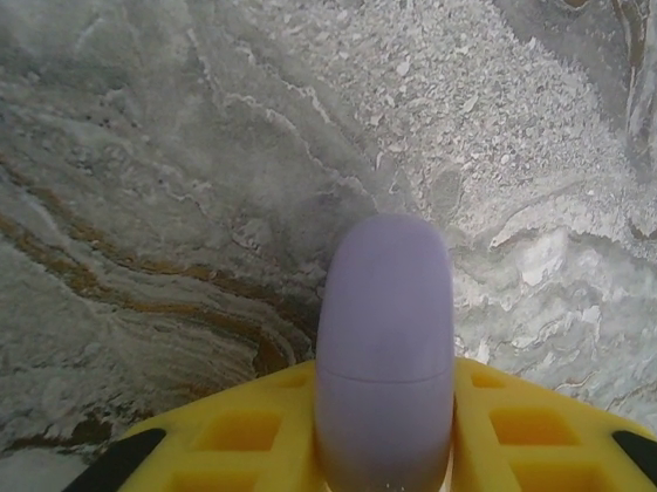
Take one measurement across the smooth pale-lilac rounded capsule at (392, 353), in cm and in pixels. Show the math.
Actual size ≈ 2.2 cm
Endpoints: (316, 353), (453, 353)
Size in pixels = 453 − 316 = 137 px
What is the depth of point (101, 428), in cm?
7.6
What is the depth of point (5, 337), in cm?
6.6
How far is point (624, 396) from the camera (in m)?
0.199
